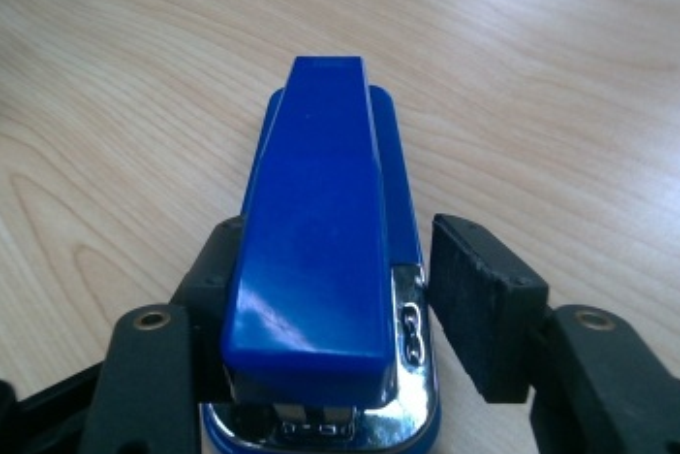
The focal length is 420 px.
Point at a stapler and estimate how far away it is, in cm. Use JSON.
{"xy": [287, 340], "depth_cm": 5.1}
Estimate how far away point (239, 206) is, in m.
0.147
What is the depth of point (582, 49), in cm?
19.2
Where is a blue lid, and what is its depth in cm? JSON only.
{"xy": [309, 319], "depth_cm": 5.3}
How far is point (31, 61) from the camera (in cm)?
20.7
